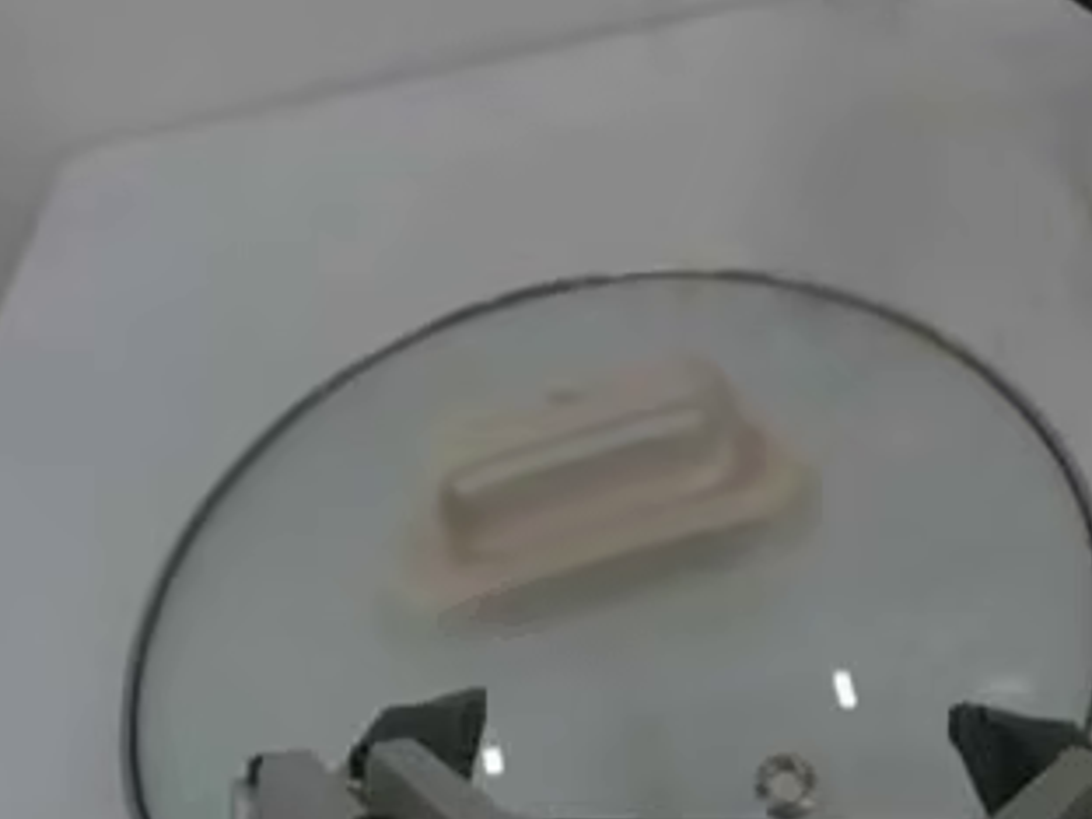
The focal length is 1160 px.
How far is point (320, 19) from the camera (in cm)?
57.6
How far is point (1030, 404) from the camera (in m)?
0.369
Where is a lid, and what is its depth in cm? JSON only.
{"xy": [673, 505], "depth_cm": 31.7}
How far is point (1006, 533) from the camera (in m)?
0.330
